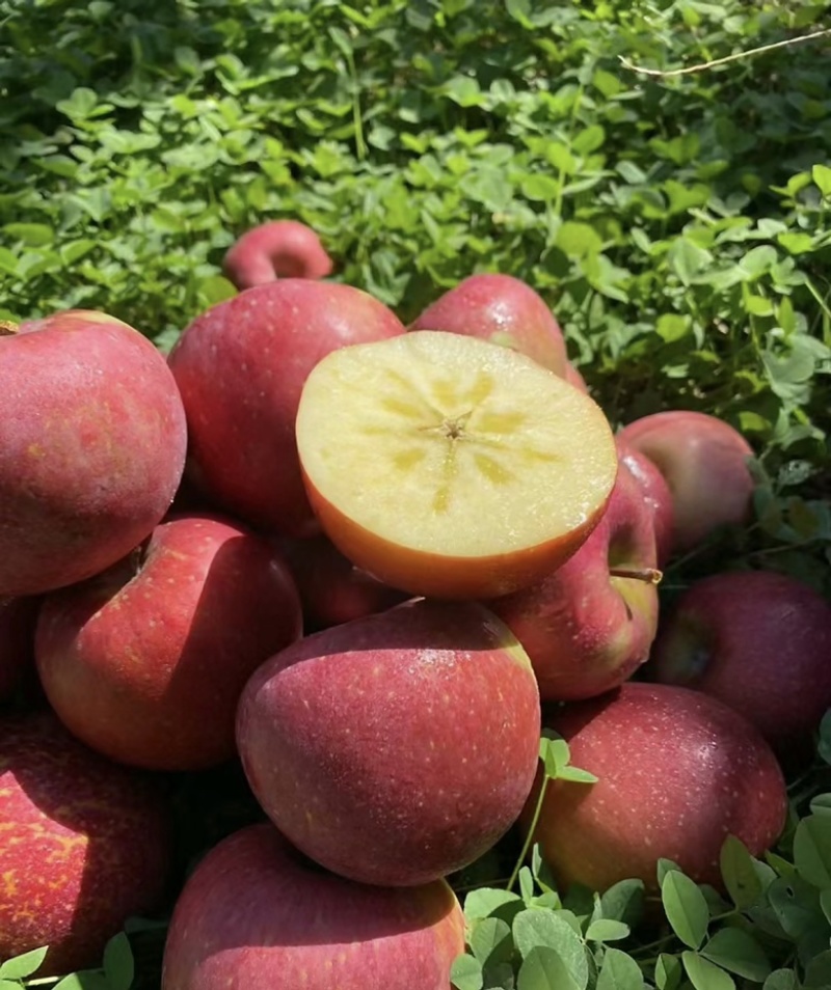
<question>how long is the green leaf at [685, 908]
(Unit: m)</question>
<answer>About 0.021 meters.</answer>
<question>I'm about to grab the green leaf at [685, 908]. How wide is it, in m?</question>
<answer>About 0.011 meters.</answer>
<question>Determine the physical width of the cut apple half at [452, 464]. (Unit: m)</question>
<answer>About 0.083 meters.</answer>
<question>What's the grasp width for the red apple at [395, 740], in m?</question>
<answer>About 0.075 meters.</answer>
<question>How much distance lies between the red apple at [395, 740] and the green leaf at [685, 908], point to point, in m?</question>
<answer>About 0.089 meters.</answer>
